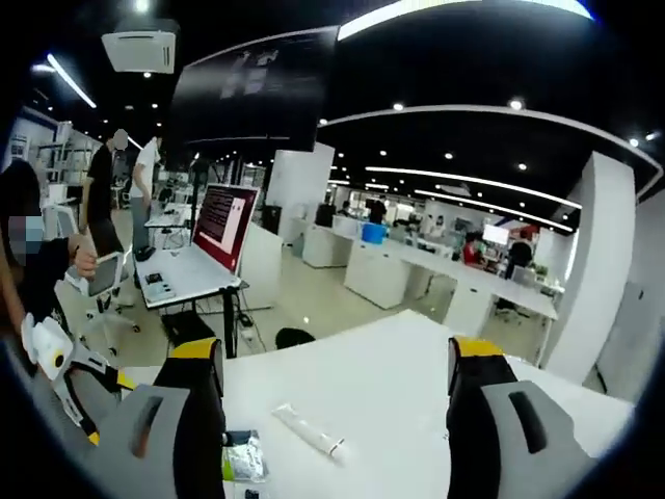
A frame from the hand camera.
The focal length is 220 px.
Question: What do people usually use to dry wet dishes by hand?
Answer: A dish towel.

Question: How far off is the spot at pixel (x=314, y=300) from whoever took this picture?
Answer: It's 2.61 meters away.

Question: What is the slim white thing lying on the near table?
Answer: It looks like a slim white tube or a narrow wrapped packet.

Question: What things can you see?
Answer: I can see white desks, a computer monitor, a large overhead screen, a blue bin, office chairs, several people, a white tube and a shiny packet.

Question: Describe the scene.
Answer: This is a wide, fisheye view of a busy open-plan office with a black ceiling and bright strip lights. A gripper's two jaws reach over a white table with a few small items on it. People stand and sit among the desks in the background.

Question: Tell me the distance from the viewpoint to the desk at (x=185, y=277).
Answer: Its depth is about 0.48 meters.

